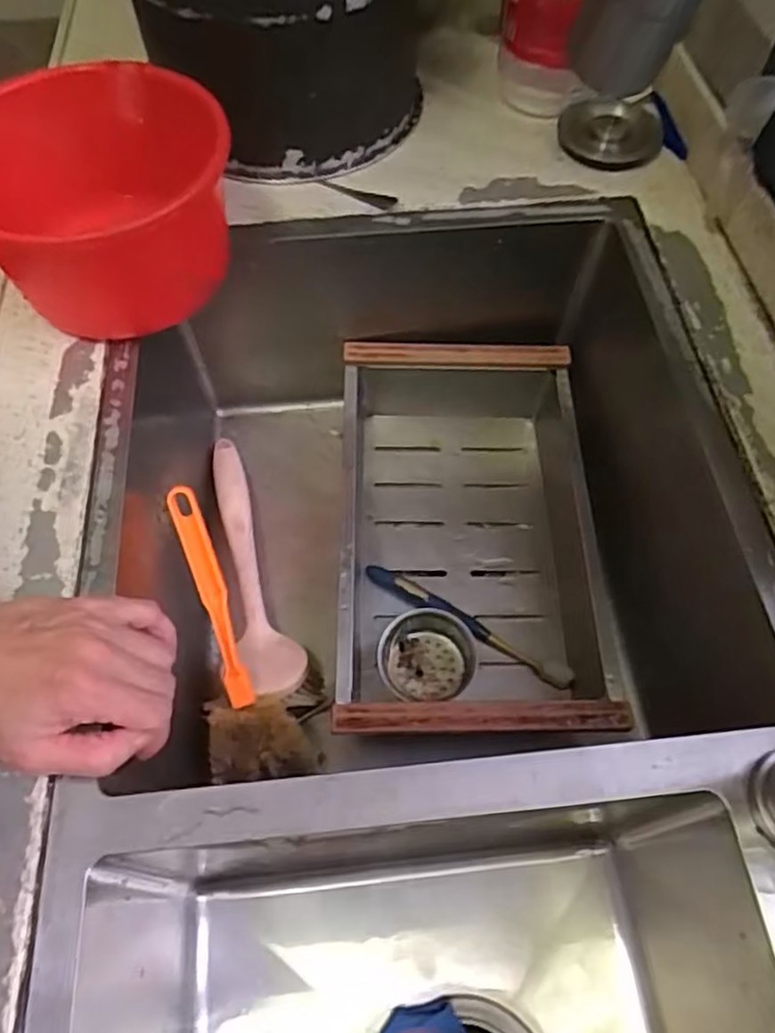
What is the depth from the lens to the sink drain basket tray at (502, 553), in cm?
57.2
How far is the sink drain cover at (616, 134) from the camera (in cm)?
56.2
